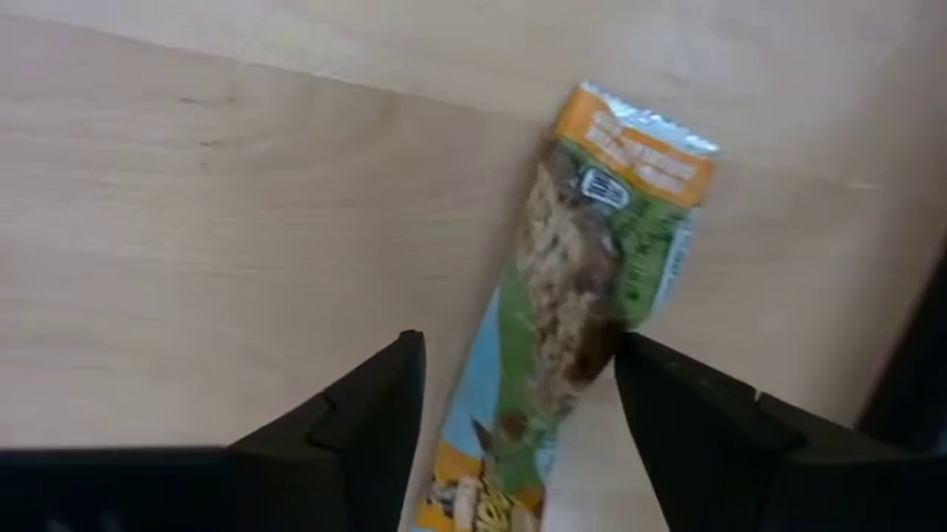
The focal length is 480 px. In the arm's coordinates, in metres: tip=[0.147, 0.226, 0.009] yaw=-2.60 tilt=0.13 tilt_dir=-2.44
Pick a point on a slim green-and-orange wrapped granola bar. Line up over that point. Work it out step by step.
Slim green-and-orange wrapped granola bar: pixel (570, 319)
Spot straight below the gripper: (512, 328)
Offset right in the image ≈ 0.013 m
Offset up in the image ≈ 0.004 m
Image right, in the arm's axes = (cos(yaw), sin(yaw)) = (cos(-2.60), sin(-2.60)) = (-0.857, -0.516)
Image up, in the arm's axes = (-sin(yaw), cos(yaw)) = (0.516, -0.857)
Move = offset right × image right + offset up × image up = 0.013 × (-0.857, -0.516) + 0.004 × (0.516, -0.857) = (-0.009, -0.010) m
New position = tip + move = (0.147, 0.226) + (-0.009, -0.010) = (0.138, 0.216) m
Distance to move = √((-0.009)² + (-0.010)²) = 0.013 m
Lined up before moving (within 0.02 m)? 0.013 < 0.02, so yes
